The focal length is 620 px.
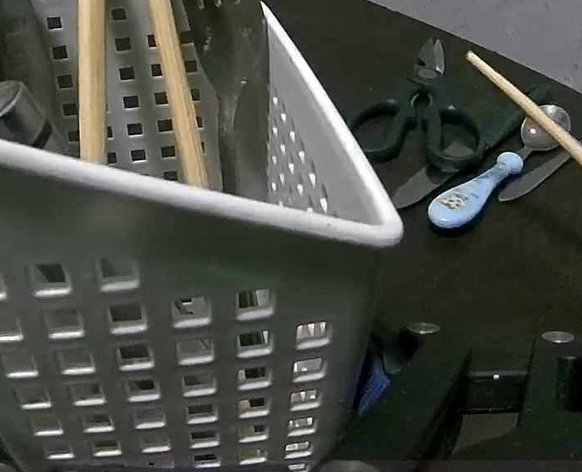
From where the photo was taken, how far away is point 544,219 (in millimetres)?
322

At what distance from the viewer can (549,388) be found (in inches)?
3.37

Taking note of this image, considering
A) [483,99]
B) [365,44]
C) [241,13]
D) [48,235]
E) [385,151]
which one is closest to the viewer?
[48,235]

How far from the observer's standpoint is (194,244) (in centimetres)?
7.9

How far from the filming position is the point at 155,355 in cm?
9.4

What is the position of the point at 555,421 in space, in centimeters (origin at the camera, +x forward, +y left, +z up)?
(7.7, -3.7, -2.6)

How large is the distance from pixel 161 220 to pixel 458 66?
443 millimetres

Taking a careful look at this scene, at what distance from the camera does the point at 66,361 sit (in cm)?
9.1

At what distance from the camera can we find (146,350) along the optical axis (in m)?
0.09

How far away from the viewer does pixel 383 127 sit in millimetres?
388

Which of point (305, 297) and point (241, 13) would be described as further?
point (241, 13)

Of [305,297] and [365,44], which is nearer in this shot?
[305,297]

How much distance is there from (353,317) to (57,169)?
0.05 metres

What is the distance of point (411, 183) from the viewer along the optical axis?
345 mm

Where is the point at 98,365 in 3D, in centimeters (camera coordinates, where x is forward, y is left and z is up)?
(9.3, 3.0, -2.1)

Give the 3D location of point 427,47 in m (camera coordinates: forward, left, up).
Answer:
(0.483, -0.116, 0.150)

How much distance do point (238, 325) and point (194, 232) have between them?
21mm

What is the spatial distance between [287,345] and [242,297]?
0.01 meters

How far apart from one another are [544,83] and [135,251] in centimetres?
45.3

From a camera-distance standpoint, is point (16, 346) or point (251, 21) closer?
point (16, 346)

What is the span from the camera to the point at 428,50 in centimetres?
47.9

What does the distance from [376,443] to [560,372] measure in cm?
3.6

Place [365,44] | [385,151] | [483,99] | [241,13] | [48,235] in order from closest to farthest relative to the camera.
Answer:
[48,235]
[241,13]
[385,151]
[483,99]
[365,44]
